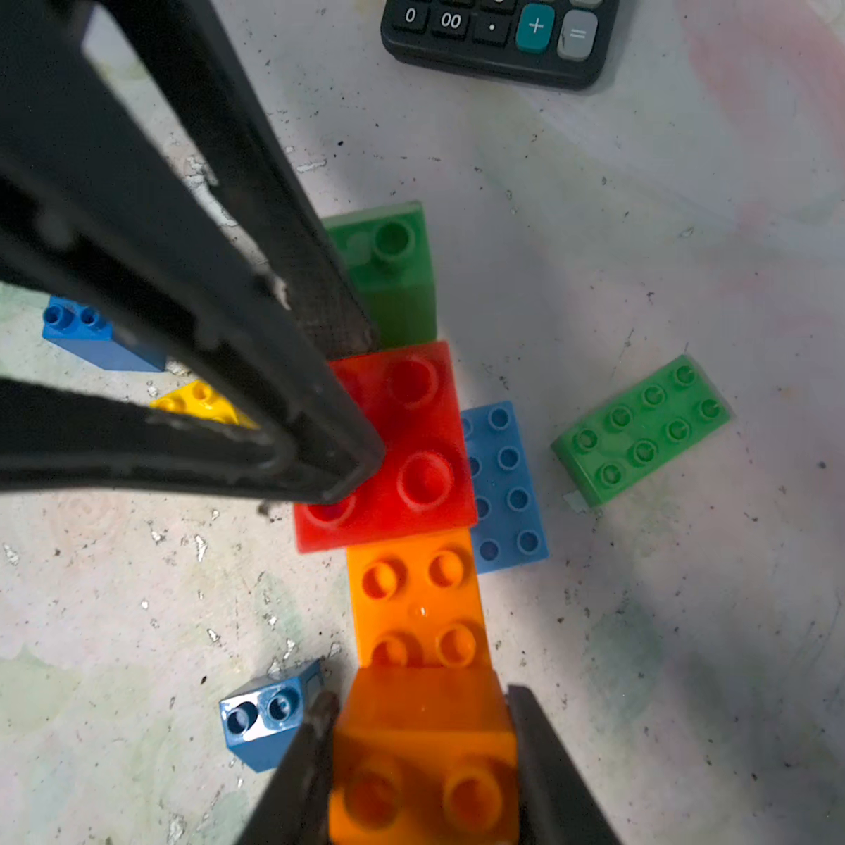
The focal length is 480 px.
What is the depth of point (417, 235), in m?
0.099
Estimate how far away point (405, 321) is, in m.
0.102
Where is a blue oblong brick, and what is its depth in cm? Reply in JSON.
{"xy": [505, 484], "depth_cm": 20.0}
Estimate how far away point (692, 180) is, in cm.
24.7
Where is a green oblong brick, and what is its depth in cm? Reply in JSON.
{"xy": [642, 427], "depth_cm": 20.1}
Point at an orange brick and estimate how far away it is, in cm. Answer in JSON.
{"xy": [424, 748], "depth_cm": 7.6}
